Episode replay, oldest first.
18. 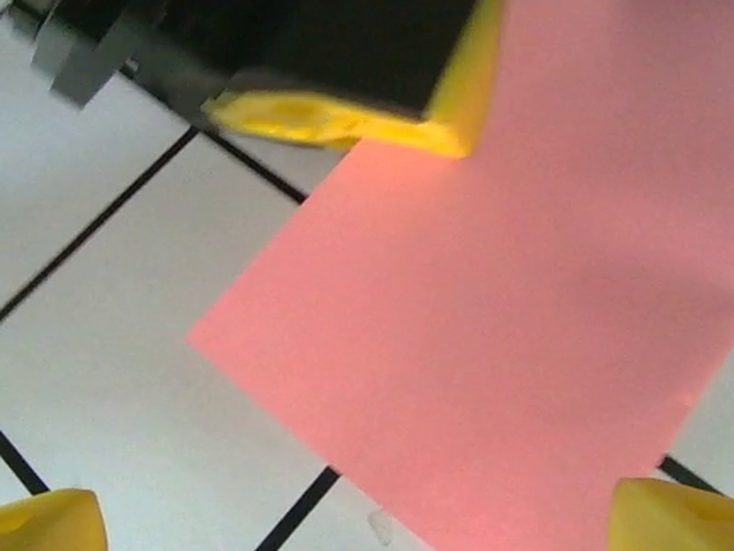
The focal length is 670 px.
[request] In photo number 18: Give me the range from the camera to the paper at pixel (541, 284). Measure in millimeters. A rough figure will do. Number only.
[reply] 168
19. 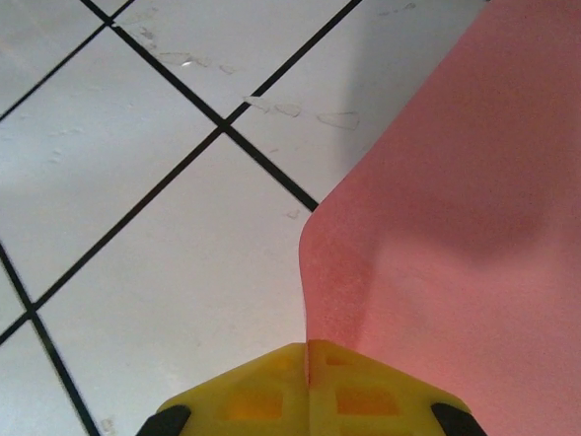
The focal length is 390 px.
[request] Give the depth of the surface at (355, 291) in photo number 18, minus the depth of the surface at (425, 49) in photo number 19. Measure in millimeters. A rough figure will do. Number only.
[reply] 35
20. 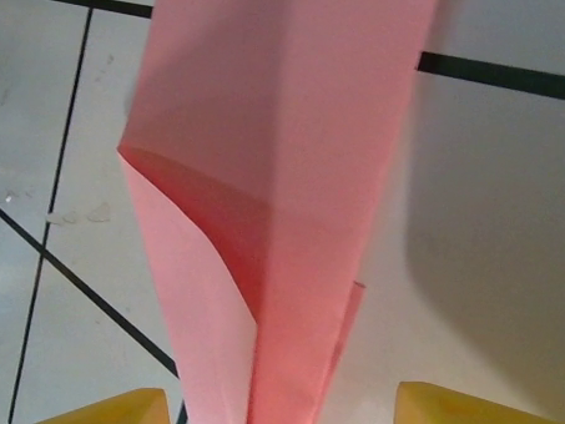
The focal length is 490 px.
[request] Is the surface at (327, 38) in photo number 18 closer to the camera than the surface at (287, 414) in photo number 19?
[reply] Nope
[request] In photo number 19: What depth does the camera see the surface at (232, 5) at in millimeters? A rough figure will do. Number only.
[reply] 174
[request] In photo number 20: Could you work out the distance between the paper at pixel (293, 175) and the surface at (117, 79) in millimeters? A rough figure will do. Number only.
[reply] 85
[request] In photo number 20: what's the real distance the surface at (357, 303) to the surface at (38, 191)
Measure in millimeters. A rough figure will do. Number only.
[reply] 156
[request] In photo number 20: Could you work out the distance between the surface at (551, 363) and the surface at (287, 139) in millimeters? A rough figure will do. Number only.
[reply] 74
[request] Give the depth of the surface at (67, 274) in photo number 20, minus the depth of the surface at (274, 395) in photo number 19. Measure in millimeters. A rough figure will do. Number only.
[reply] 119
